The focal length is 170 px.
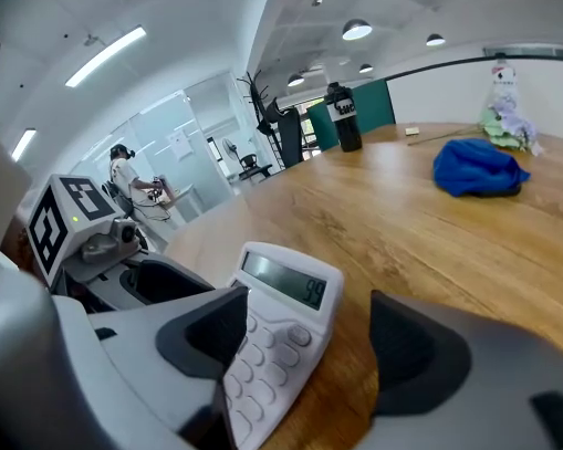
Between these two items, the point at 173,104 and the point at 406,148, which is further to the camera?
the point at 173,104

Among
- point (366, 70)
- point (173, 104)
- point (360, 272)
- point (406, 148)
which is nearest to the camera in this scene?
point (360, 272)

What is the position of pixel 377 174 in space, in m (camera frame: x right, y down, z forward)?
(0.180, -0.095, 0.271)

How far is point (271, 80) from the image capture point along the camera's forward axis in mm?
4065

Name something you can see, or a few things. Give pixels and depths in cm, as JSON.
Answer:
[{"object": "calculator", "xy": [273, 341], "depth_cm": 10.3}]

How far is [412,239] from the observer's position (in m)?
0.138

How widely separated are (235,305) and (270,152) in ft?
11.887

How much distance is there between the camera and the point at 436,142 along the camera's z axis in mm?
272

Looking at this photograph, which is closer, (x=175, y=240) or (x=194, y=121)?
(x=175, y=240)

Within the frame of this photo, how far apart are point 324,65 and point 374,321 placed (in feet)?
20.658

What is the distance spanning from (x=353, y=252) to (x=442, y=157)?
7.75 inches

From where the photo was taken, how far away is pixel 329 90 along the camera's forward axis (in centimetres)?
37.4

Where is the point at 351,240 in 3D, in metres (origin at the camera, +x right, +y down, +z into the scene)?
(0.079, 0.019, 0.178)

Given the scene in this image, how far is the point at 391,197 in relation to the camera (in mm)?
202

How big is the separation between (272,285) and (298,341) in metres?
0.048

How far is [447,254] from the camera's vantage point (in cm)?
10.4

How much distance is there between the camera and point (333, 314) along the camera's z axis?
0.093 m

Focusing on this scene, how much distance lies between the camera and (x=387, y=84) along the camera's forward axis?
0.481m
